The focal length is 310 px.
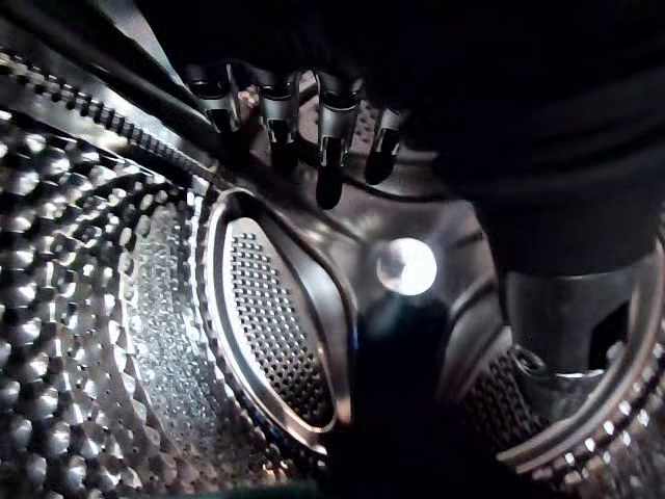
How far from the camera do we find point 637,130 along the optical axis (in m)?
0.05

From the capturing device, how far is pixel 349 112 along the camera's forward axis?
134 millimetres

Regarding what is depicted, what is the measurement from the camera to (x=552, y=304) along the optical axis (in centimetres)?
7.1

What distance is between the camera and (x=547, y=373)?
0.08 metres

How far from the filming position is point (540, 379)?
0.09 metres

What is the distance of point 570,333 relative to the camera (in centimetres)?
7.2

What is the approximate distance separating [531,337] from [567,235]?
27mm

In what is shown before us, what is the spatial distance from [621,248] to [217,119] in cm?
16.4

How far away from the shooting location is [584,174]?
0.183 ft

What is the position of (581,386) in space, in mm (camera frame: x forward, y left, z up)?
(83, -63, -33)

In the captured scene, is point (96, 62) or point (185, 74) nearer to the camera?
point (185, 74)

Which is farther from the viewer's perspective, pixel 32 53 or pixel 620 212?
pixel 32 53

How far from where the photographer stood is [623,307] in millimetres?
68

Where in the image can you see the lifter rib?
(275, 313)

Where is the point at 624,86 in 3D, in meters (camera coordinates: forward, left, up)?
(0.043, -0.039, 0.024)

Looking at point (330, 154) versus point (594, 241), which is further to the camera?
point (330, 154)
